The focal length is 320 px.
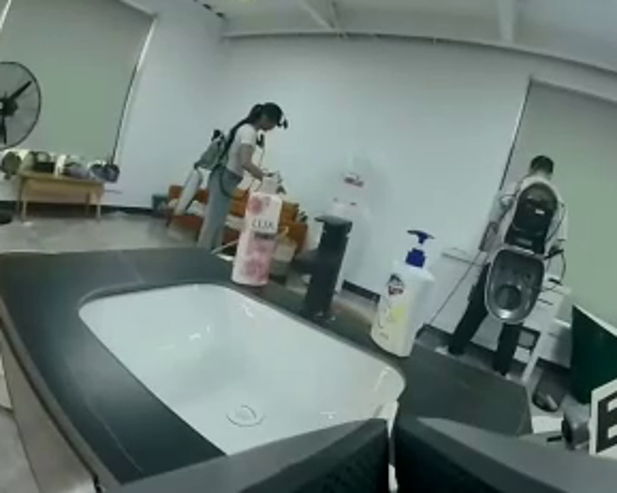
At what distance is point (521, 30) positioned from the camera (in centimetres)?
201.1

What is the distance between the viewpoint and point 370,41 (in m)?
2.99

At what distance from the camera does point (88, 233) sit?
9.770 feet

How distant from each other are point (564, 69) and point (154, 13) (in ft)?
14.58

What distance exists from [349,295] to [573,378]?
209.6cm

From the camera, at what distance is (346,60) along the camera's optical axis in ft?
10.30

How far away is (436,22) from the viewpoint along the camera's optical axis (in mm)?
2416

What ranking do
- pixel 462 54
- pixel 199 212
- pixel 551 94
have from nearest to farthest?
pixel 551 94, pixel 462 54, pixel 199 212

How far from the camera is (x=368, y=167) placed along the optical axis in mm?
3064

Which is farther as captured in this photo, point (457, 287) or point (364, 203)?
point (364, 203)

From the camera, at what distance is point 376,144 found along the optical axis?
3.01m

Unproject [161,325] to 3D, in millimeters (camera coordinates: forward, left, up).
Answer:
(472, 222, -115)

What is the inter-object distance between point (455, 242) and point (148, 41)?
415.4cm

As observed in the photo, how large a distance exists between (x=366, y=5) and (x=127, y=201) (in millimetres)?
3570

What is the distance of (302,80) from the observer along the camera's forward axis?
11.305 feet

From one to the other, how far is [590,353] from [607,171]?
1552 millimetres

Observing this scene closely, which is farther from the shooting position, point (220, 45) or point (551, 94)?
point (220, 45)

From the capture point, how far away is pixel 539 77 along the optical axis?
2.15 metres

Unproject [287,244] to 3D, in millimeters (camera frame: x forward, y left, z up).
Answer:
(2755, 182, 18)

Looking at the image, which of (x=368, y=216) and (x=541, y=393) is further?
(x=368, y=216)

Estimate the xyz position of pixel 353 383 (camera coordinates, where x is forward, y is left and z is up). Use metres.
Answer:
(0.440, -0.059, -0.197)

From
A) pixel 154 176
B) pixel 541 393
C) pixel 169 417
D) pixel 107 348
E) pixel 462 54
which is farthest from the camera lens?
pixel 154 176

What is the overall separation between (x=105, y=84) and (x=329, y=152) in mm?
2761
